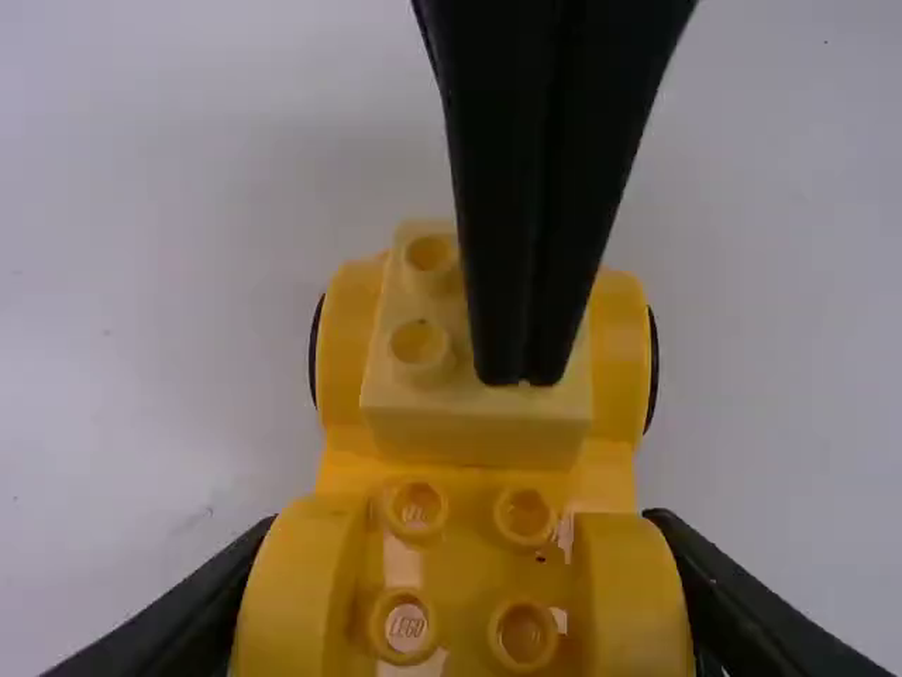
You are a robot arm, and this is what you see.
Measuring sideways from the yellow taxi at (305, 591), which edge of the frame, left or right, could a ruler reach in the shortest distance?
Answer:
left
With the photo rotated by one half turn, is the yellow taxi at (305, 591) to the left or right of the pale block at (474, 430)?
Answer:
right
